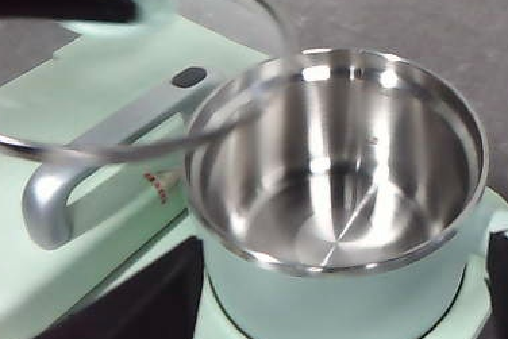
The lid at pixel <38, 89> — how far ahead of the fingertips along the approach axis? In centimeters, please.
29.7
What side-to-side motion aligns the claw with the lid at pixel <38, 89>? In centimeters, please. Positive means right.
-21.2
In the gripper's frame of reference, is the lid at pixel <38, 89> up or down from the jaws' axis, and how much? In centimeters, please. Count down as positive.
6.9
